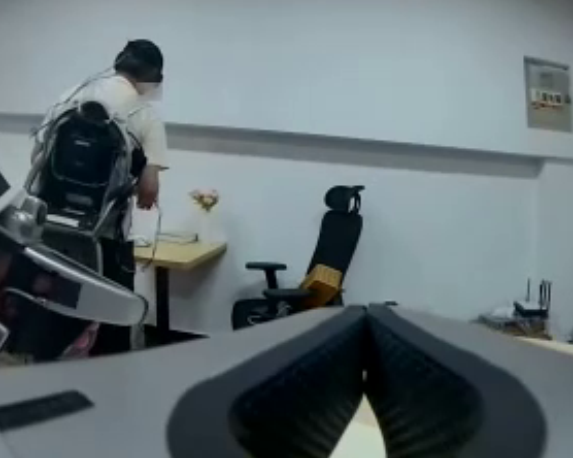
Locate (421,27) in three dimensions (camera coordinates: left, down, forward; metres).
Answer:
(-0.855, -1.314, 1.626)

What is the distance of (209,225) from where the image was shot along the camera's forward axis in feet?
6.769

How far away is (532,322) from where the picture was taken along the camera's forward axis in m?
1.597

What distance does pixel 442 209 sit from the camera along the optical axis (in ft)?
6.103

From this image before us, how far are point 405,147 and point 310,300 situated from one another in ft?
3.659

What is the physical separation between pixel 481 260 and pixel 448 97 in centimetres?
113.1

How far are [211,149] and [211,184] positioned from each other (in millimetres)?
229

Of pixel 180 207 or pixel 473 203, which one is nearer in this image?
pixel 473 203

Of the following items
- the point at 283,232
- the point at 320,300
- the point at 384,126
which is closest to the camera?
the point at 320,300

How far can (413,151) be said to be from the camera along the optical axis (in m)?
1.841

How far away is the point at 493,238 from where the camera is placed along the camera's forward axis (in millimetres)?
1830

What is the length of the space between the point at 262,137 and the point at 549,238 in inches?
82.90

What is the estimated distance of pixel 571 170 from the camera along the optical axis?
1600 mm

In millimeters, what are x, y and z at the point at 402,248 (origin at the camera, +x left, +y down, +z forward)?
(-736, 146, 1931)

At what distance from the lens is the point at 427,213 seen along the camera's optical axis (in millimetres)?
1878

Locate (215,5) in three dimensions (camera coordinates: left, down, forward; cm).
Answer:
(56.9, -149.1, 182.3)

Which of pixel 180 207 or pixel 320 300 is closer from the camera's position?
pixel 320 300

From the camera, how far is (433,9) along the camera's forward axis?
1.593 metres

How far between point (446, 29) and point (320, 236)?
64.01 inches

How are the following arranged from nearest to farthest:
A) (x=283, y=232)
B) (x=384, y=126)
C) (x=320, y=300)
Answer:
1. (x=320, y=300)
2. (x=384, y=126)
3. (x=283, y=232)

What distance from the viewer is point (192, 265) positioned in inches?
62.81

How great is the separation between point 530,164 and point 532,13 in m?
1.193

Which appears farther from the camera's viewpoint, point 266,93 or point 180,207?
point 180,207
